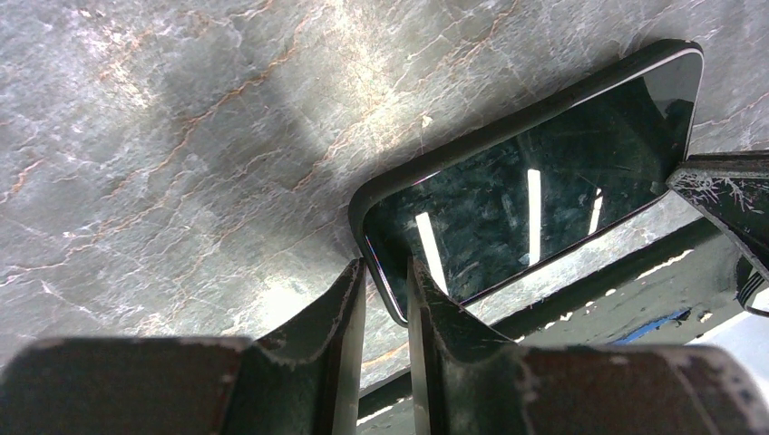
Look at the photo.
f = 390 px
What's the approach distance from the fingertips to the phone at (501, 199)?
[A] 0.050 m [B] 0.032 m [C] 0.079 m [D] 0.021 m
D
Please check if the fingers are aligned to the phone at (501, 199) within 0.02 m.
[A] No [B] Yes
A
